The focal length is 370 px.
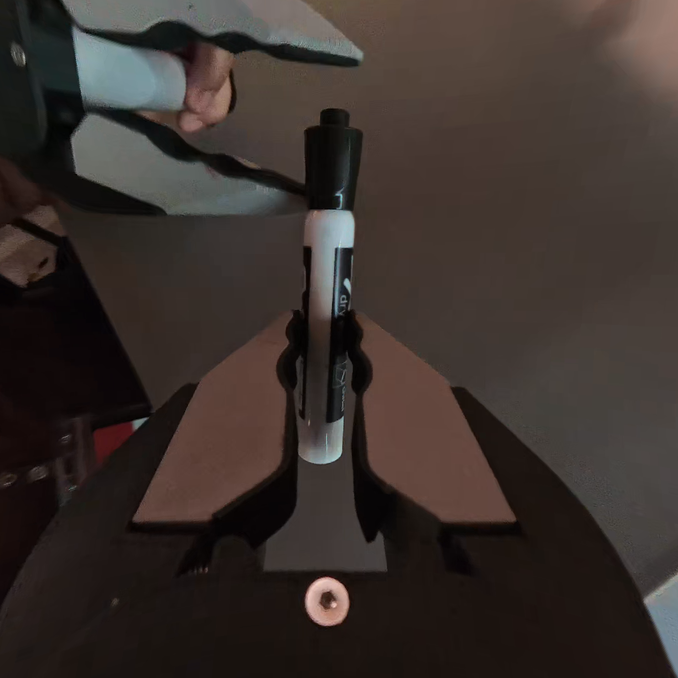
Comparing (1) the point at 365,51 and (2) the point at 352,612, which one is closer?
(2) the point at 352,612

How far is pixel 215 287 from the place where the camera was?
225mm

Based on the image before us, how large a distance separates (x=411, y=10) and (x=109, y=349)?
0.357m

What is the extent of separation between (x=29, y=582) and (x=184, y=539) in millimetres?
22

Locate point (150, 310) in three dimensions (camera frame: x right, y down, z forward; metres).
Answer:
(-0.120, -0.017, 0.228)

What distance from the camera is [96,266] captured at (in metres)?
0.239

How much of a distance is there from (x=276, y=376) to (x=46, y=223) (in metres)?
1.484

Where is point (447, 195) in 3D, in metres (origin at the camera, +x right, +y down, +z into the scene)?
(0.061, -0.081, 0.214)

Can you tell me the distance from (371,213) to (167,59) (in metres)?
0.119

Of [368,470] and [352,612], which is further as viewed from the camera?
[368,470]

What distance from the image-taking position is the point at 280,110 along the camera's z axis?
239mm

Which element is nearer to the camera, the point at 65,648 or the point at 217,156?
the point at 65,648

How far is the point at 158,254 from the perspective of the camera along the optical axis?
234mm

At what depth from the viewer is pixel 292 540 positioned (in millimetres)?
193

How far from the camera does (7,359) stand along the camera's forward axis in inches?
11.58

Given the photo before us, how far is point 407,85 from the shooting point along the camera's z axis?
0.229 meters

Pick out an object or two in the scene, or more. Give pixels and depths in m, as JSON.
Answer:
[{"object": "white-barrelled marker", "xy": [326, 289], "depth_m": 0.123}]

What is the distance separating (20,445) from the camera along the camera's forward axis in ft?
0.858
